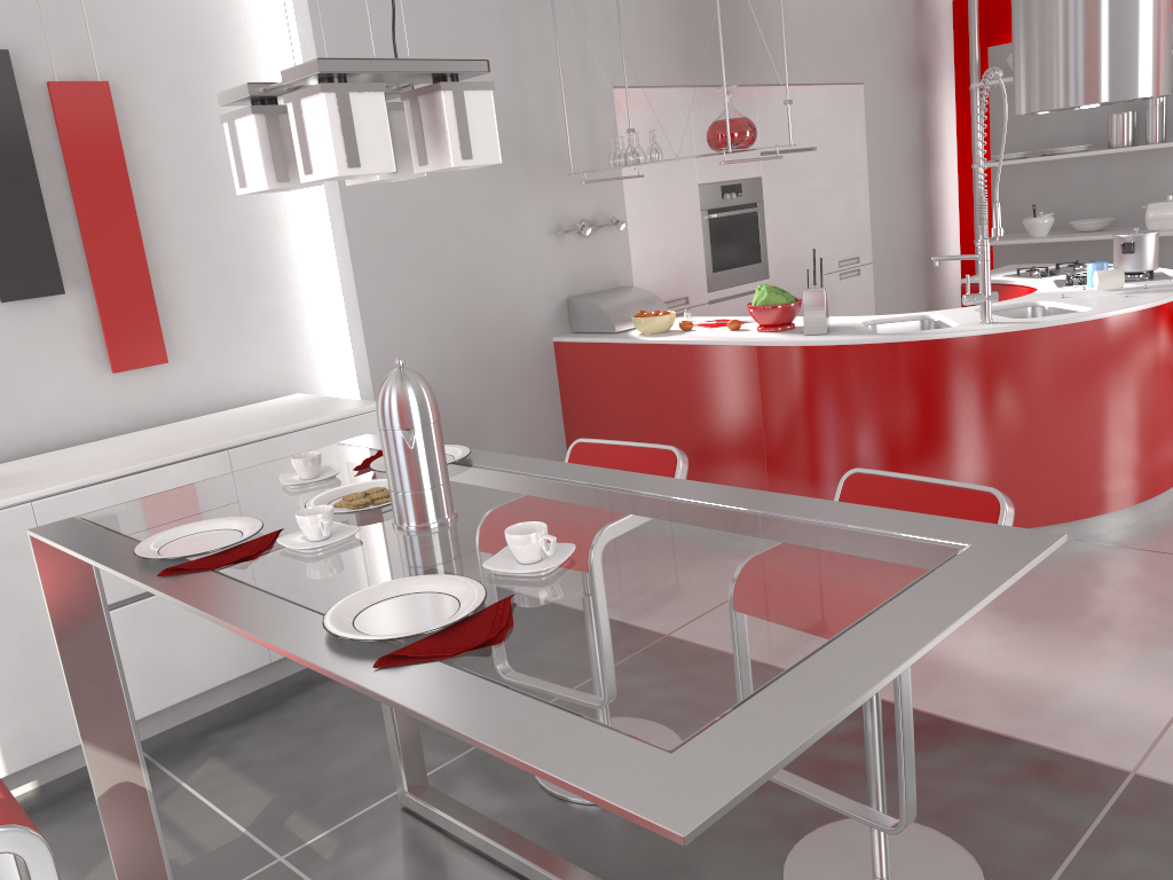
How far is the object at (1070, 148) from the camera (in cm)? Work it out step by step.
Opposite edges: (1044, 152), (1090, 147)
Actual size ≈ 29.3 cm
Size in pixels = √((1090 - 1044)² + (152 - 147)²) = 46 px
Focal length ≈ 1020 px
Distance from the camera = focal length × actual size / size in pixels = 1020 × 29.3 / 46 = 649.7 cm
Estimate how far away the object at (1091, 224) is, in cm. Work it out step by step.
Opposite edges: (1070, 225), (1112, 220)
Actual size ≈ 27.9 cm
Size in pixels = √((1112 - 1070)² + (225 - 220)²) = 42 px
Distance from the camera = focal length × actual size / size in pixels = 1020 × 27.9 / 42 = 677.6 cm
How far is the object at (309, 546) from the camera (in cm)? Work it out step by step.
Opposite edges: (280, 545), (357, 527)
Actual size ≈ 13.3 cm
Size in pixels = √((357 - 280)² + (545 - 527)²) = 79 px
Distance from the camera = focal length × actual size / size in pixels = 1020 × 13.3 / 79 = 171.7 cm
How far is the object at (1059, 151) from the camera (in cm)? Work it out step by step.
Opposite edges: (1039, 152), (1080, 148)
Actual size ≈ 27.0 cm
Size in pixels = √((1080 - 1039)² + (152 - 148)²) = 41 px
Distance from the camera = focal length × actual size / size in pixels = 1020 × 27.0 / 41 = 671.7 cm
